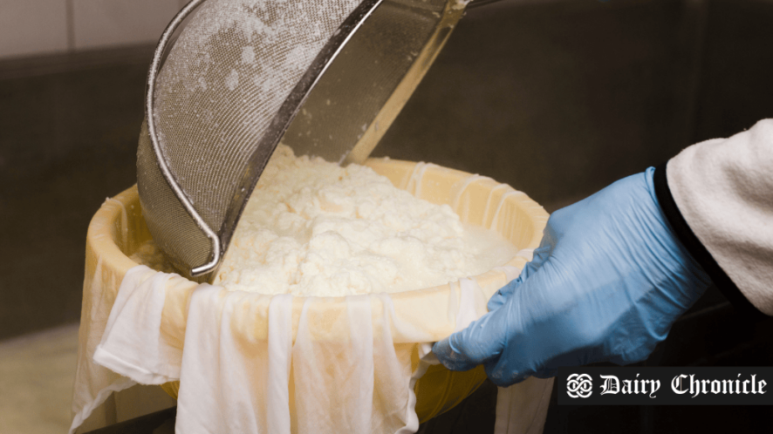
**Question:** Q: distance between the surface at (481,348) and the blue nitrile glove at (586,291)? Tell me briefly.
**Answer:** My estimate is 8.1 cm.

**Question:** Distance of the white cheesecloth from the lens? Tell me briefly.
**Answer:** Somewhere near 71.2 cm.

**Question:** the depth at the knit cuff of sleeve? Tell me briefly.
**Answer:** Somewhere near 69.8 cm.

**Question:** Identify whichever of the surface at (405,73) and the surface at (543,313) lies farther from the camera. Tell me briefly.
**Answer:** I think the surface at (405,73).

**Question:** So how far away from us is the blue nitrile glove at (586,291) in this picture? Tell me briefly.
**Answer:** Somewhere near 71.9 cm.

